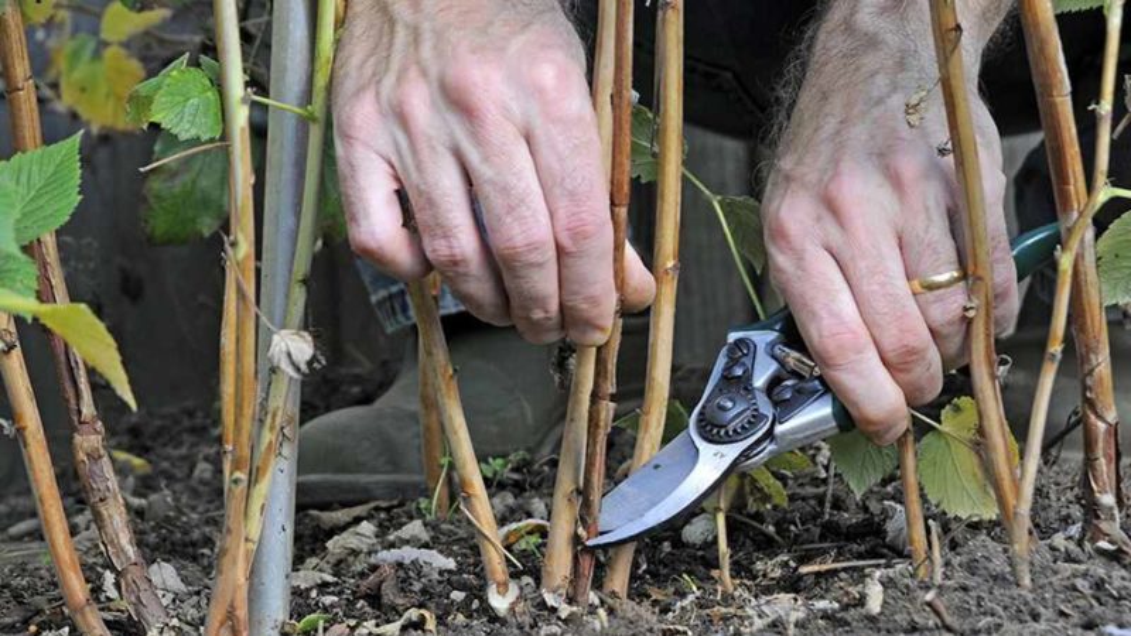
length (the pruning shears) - 8.2 inches
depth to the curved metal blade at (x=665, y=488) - 33.3 inches
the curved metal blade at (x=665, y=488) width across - 0.8 inches
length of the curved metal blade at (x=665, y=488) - 2.8 inches
